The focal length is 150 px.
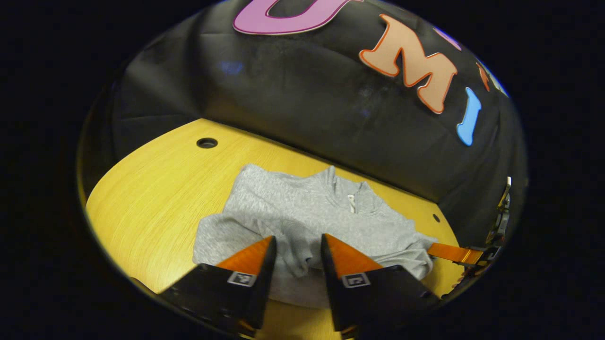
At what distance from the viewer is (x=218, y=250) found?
116mm

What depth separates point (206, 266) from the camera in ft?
0.204

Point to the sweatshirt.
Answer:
(312,222)

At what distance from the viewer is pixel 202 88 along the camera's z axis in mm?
294

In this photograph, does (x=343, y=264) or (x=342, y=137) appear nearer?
(x=343, y=264)

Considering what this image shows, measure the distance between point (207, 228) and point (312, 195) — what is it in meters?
0.184

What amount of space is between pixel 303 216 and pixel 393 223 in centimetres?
20.4

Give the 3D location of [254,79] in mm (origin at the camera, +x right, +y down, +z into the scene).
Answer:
(-116, -256, 284)

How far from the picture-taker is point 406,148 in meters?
0.359

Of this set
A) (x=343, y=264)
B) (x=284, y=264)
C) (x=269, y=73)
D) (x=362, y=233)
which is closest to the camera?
(x=343, y=264)

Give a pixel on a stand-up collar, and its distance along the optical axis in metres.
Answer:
(347, 191), 0.314 metres

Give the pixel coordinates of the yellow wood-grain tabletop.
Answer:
[156,193]

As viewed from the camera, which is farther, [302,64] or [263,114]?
[263,114]

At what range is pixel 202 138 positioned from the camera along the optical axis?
0.950 ft

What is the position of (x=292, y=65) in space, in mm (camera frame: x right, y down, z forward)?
(-22, -273, 258)

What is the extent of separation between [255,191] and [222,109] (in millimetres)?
302

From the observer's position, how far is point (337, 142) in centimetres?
38.1

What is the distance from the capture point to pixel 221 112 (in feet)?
1.141

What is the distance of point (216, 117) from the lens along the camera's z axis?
359 mm

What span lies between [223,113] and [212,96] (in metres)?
0.068
